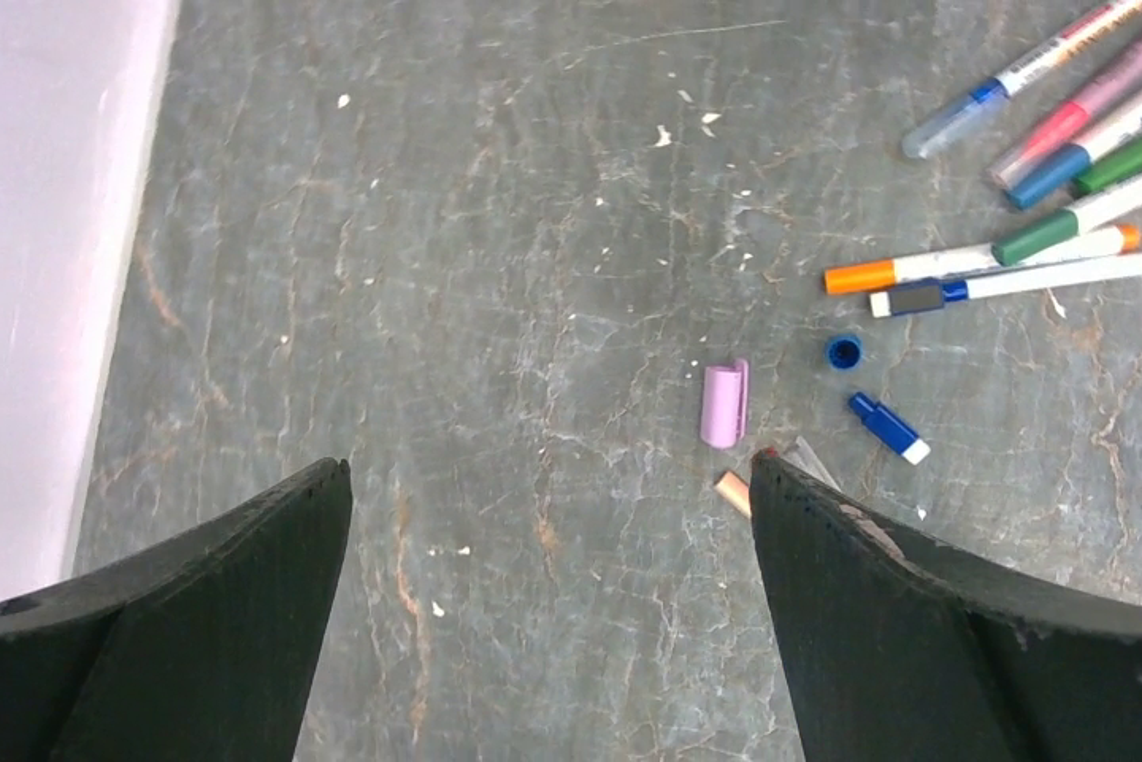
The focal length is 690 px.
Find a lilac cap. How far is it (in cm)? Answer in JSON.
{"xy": [725, 377], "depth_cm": 33.8}
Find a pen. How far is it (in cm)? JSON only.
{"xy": [954, 123], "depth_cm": 29.8}
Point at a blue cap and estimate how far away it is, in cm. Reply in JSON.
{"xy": [1066, 162], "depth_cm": 28.7}
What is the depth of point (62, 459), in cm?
54.5
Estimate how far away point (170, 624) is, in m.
0.078
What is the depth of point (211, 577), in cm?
8.7
